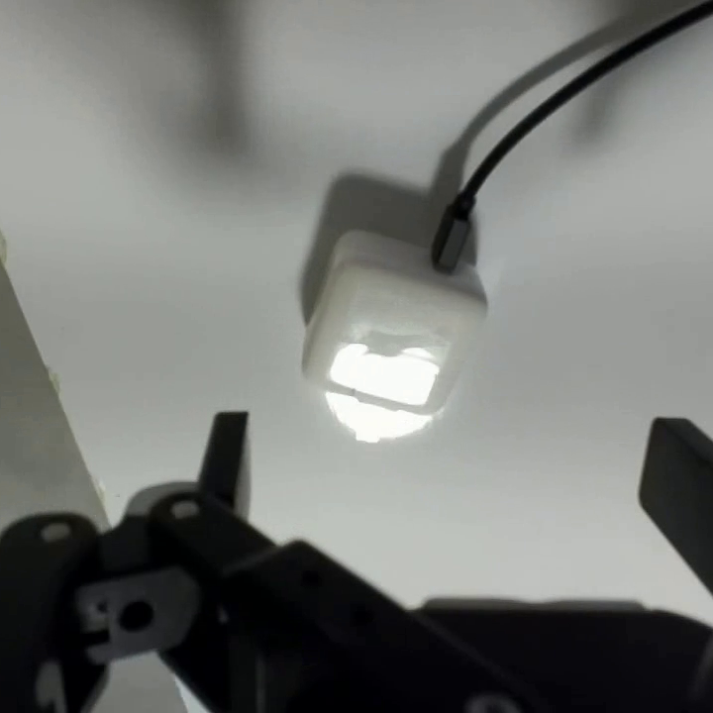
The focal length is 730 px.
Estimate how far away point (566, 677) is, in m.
0.084
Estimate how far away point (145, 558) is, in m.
0.111
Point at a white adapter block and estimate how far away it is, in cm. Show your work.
Position in the image: (399, 313)
Opposite edges: (368, 404), (421, 246)
Span in the image = sqrt((421 - 368)^2 + (404 - 246)^2) = 167 px
Real span: about 4.7 cm
Distance = focal length * real span / span in the image = 730 * 4.7 / 167 = 20.5 cm
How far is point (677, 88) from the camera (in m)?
0.192
